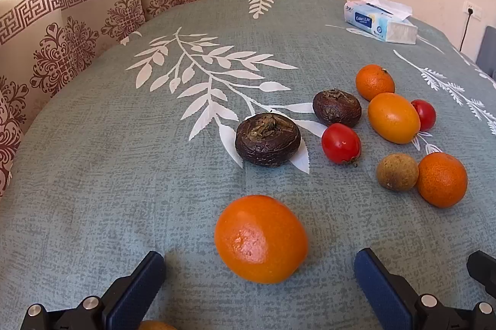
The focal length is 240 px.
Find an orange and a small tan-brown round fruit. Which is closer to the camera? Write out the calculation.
Orange: at (261, 239), depth ≈ 8.8 cm
Small tan-brown round fruit: at (398, 169), depth ≈ 12.4 cm
Compare the depths: 8.8 < 12.4
Closer to the camera: orange
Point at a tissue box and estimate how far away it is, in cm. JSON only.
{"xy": [377, 21], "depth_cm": 29.2}
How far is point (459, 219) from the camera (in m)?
0.117
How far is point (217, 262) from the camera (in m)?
0.111
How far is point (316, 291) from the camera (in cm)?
10.2
